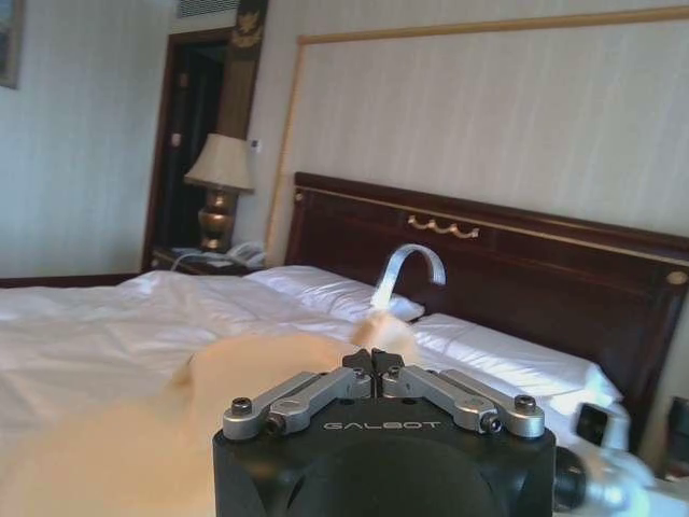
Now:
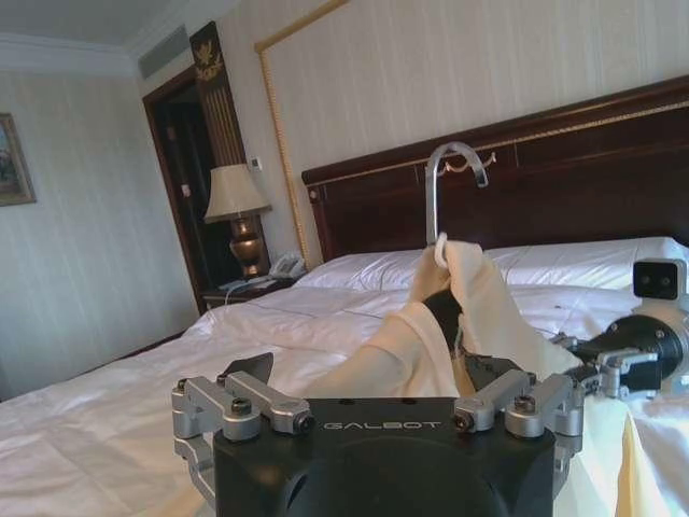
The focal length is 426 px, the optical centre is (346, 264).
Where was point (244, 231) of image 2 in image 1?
[219, 203]
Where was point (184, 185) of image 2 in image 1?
[176, 134]
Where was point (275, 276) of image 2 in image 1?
[231, 259]
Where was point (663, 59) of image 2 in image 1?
[643, 210]
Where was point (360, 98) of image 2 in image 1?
[376, 128]
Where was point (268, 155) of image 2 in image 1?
[270, 142]
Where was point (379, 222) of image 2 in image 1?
[350, 248]
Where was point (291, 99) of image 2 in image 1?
[312, 101]
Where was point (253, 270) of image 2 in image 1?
[212, 245]
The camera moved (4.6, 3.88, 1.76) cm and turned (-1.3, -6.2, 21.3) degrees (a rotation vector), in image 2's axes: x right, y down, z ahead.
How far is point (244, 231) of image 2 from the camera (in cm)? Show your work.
Match in image 1: (219, 203)
Lens distortion: small
Without the rotation = (219, 203) rotated by (1.3, 6.2, -21.3) degrees = (252, 236)
Shift in x = 252 − 244 = 8 px, too small to triangulate
Depth ≈ 275.9 cm
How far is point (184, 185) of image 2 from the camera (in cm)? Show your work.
Match in image 1: (176, 134)
Lens distortion: small
Without the rotation = (176, 134) rotated by (1.3, 6.2, -21.3) degrees = (190, 189)
Shift in x = 190 − 184 = 6 px, too small to triangulate
Depth ≈ 371.5 cm
